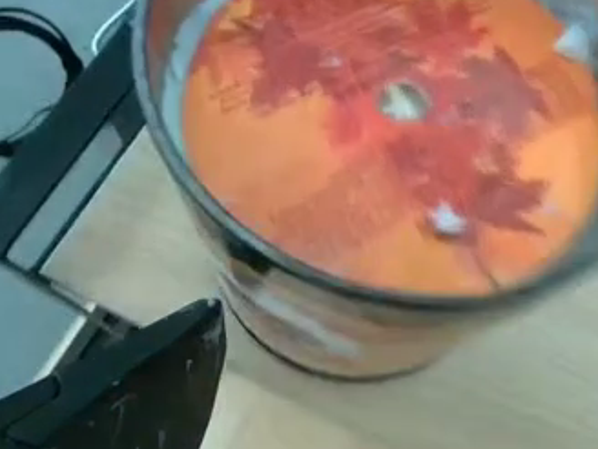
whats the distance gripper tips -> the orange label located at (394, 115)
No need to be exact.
The fingertips are 4 cm from the orange label located at (394, 115).
